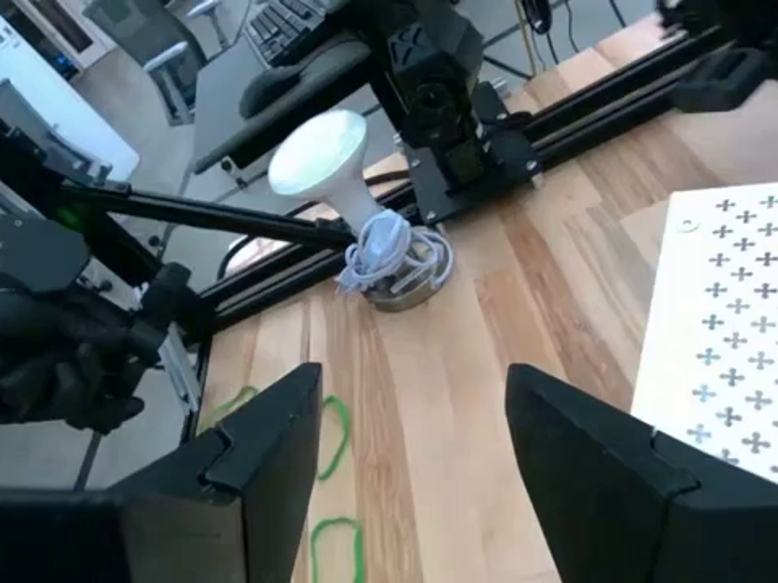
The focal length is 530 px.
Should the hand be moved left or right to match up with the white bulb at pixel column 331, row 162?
Compared with the jaws, the white bulb at pixel column 331, row 162 is off to the left.
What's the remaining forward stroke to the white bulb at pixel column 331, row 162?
Looking down the gripper's axis, the fingertips are behind the white bulb at pixel column 331, row 162 by 325 millimetres.
